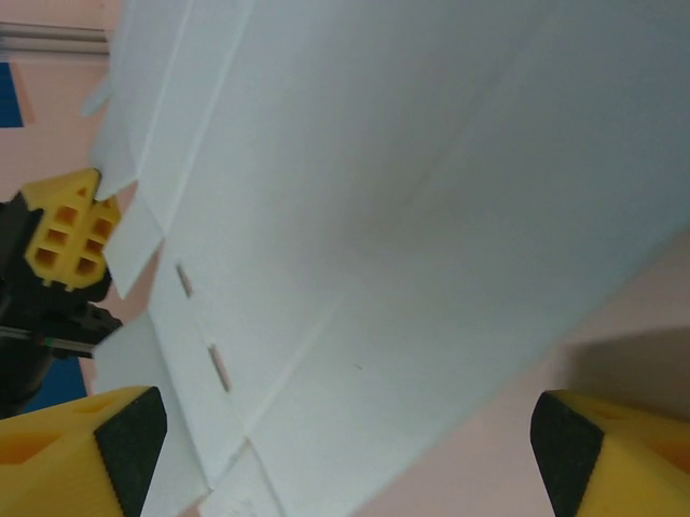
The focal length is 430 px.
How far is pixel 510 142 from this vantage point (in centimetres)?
8.8

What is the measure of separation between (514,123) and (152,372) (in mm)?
201

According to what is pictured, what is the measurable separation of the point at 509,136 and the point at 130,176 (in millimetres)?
196

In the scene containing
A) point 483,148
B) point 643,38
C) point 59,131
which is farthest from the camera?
point 59,131

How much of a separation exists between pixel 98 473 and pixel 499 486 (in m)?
0.100

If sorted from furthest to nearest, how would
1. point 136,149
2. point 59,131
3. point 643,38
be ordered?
1. point 59,131
2. point 136,149
3. point 643,38

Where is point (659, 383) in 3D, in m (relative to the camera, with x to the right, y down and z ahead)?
(0.058, 0.023, 0.077)

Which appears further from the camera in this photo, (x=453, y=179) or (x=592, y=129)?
(x=453, y=179)

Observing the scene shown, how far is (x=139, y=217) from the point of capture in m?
0.214

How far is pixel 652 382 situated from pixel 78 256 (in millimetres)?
254

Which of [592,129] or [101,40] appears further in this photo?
[101,40]

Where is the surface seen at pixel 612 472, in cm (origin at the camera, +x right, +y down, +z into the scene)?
(4.3, 3.4, 6.8)

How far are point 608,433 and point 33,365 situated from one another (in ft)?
0.888

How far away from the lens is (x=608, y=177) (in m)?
0.076

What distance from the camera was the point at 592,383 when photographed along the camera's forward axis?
8.8cm

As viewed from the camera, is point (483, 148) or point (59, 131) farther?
point (59, 131)

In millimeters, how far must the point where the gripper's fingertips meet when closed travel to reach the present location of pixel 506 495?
58

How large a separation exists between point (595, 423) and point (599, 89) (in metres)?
0.059

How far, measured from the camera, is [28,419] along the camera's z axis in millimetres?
74

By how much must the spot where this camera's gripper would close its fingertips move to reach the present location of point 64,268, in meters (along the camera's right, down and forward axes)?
(-0.151, -0.028, 0.131)

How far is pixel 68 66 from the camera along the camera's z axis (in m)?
0.642

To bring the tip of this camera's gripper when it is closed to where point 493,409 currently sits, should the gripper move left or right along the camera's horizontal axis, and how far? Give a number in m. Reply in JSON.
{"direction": "right", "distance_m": 0.039}

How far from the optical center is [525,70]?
84 mm

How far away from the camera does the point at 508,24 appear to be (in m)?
0.085

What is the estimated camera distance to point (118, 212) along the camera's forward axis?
0.800 ft

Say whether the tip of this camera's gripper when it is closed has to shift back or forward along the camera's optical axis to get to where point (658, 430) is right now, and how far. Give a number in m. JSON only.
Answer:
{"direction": "back", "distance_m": 0.022}

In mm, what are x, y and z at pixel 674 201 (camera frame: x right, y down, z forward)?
(54, -9, 69)
